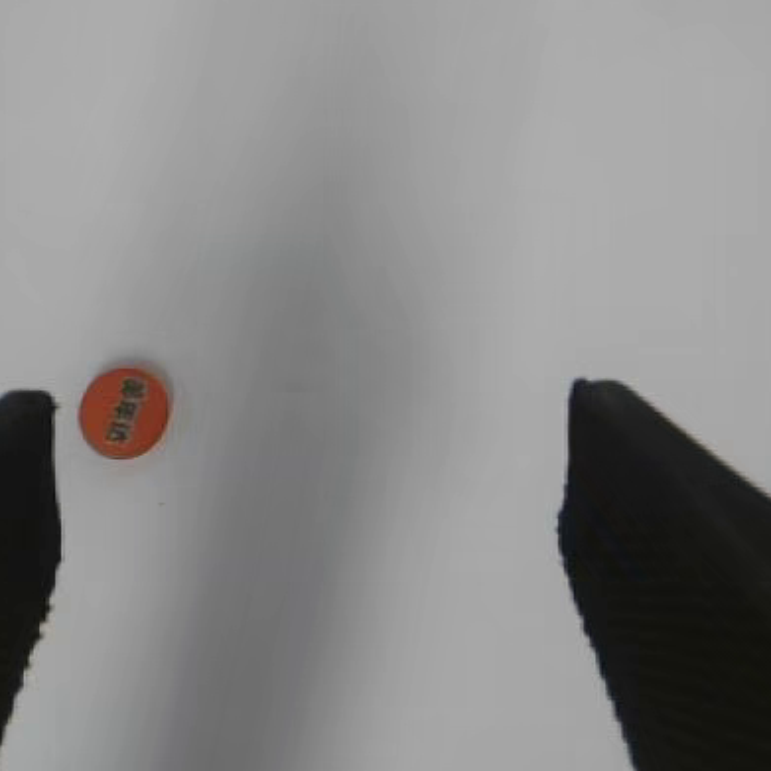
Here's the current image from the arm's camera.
Prompt: Let's figure out how wide the cap is. I need it in mm. Format: JSON
Response: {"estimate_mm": 28}

Prompt: How far off is the cap from whoever took this picture? I need it in mm. Format: JSON
Response: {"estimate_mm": 297}

